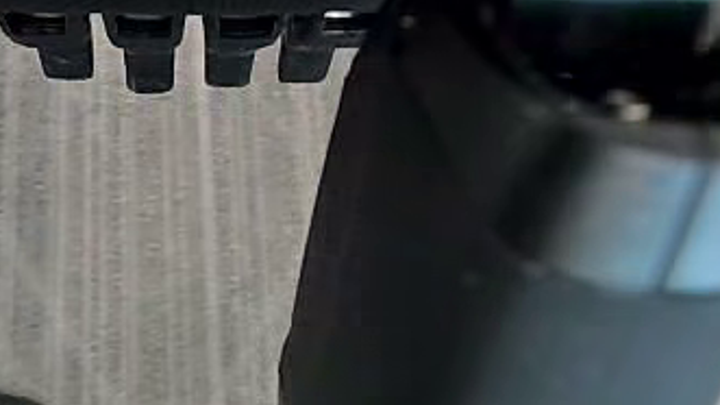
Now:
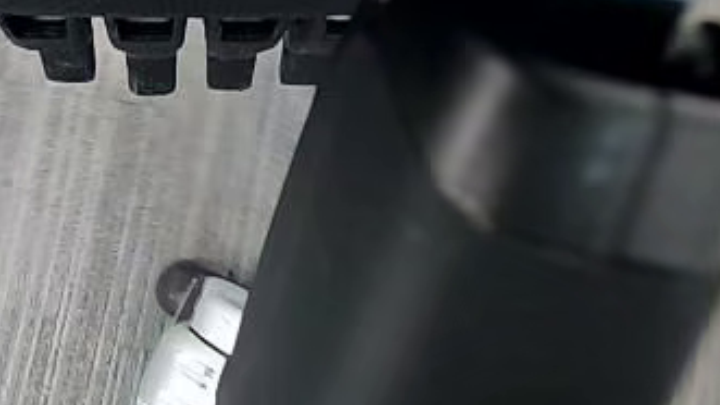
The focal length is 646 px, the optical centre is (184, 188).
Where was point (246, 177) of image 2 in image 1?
out of view
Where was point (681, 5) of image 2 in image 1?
on the gripper
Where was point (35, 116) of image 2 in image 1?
out of view
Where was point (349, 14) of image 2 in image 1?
on the gripper
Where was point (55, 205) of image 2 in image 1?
out of view
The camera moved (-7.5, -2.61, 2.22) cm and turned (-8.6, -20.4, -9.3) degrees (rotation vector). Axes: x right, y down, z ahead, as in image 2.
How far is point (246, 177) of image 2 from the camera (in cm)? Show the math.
Same point in image 1: out of view, so can't triangulate
Depth ≈ 61.3 cm
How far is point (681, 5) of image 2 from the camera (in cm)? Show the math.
Same point in image 1: it moves with the camera, so can't triangulate
Depth ≈ 4.8 cm
